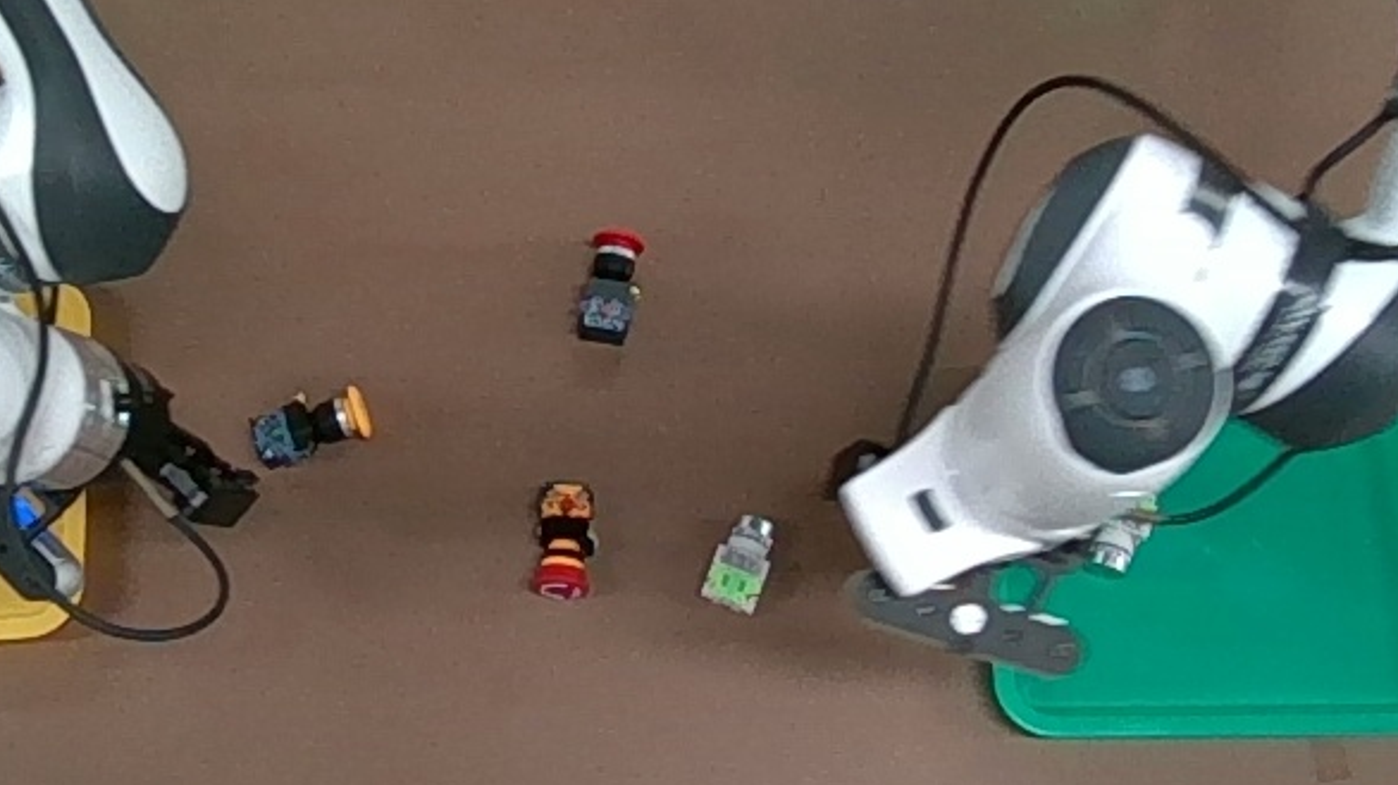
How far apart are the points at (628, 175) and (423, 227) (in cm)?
16.1
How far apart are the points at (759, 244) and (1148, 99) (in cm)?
32.8
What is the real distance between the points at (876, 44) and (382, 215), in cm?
40.8
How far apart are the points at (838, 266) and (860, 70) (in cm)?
17.0
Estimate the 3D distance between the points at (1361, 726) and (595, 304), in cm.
59.0
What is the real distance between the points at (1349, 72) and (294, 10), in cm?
82.4
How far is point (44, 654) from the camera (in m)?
1.06
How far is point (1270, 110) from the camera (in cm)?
119.6
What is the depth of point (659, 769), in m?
1.03
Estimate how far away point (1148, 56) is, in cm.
120.8
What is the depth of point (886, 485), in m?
0.75
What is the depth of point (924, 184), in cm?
117.7
